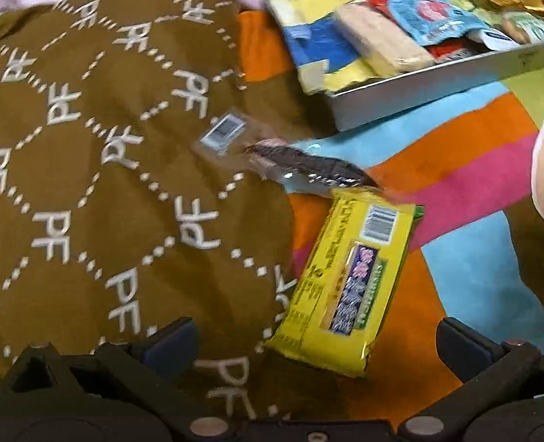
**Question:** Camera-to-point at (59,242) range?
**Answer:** 0.200 m, roughly.

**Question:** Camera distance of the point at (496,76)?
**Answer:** The point at (496,76) sits about 0.232 m away.

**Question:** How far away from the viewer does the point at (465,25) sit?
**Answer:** The depth is 0.229 m.

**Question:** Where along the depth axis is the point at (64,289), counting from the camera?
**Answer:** Close to 0.188 m.

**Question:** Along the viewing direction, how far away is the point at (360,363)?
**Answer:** 0.170 m or so.

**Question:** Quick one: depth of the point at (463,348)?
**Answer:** Approximately 0.104 m.

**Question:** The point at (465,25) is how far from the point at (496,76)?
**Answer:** It comes to 0.047 m.

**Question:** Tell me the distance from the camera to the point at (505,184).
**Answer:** 0.203 m from the camera.

